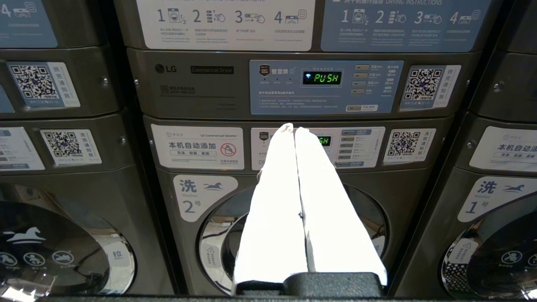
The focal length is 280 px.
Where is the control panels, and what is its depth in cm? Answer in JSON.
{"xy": [327, 87], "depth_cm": 50.7}
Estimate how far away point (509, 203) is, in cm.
66.1
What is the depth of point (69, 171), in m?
0.603
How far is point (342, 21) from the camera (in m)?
0.448
